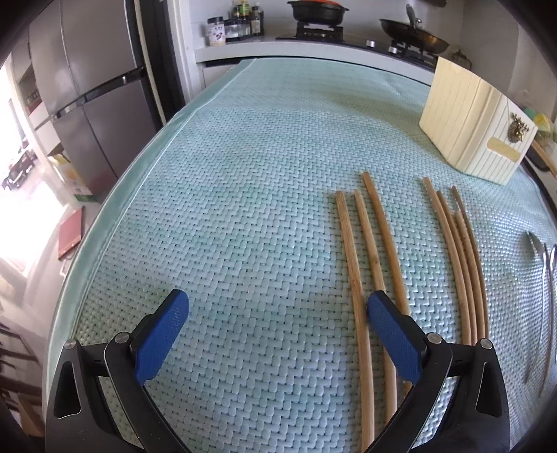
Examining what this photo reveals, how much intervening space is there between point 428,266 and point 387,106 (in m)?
0.29

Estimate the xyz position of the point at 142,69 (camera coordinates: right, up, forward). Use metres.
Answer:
(-0.448, 0.535, 0.457)

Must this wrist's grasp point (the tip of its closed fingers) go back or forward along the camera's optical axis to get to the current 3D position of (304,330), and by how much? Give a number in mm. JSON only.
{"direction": "back", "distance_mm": 25}

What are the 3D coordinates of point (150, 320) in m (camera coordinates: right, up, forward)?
(-0.056, -0.040, 0.077)

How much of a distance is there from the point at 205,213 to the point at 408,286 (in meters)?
0.15

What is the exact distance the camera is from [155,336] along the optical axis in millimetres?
71

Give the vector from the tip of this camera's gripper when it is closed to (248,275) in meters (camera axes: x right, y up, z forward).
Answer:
(-0.017, 0.008, -0.005)

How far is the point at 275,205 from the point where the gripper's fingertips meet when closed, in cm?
5.9

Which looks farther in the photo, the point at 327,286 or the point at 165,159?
the point at 165,159

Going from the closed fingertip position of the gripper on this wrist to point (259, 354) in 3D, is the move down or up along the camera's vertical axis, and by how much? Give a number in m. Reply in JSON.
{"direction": "down", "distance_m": 0.030}

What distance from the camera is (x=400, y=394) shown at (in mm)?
79

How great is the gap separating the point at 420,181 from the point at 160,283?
0.776 ft

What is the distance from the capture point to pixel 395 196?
16.2 cm

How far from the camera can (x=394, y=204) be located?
0.516 ft

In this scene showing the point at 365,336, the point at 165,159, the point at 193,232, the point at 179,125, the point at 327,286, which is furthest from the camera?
the point at 179,125

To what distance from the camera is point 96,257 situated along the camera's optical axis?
0.425ft

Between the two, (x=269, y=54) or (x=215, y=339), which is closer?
(x=215, y=339)

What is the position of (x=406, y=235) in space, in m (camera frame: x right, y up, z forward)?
(0.096, -0.004, 0.139)

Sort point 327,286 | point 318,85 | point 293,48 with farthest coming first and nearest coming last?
point 293,48
point 318,85
point 327,286

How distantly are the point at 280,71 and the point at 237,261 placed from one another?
44.5cm

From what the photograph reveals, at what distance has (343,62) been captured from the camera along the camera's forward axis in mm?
473

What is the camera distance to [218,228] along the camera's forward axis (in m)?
0.14

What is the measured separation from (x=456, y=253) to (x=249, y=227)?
0.16 meters

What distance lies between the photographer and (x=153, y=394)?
0.259 feet

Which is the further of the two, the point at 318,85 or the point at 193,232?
the point at 318,85

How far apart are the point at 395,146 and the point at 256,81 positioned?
0.944 ft

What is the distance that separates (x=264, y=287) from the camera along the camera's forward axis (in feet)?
0.40
